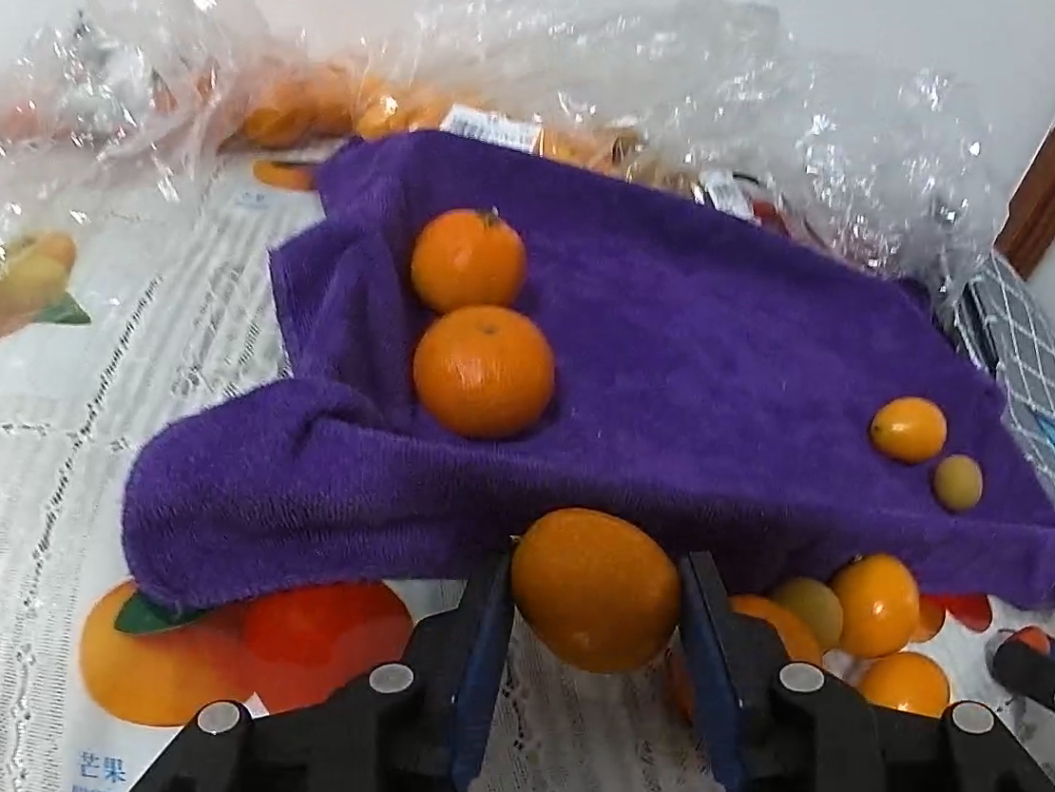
Operator: what depth is the smooth orange at
(in inches) Round it. Reply in plain English.
Robot: The range from the camera to the smooth orange is 4 in.
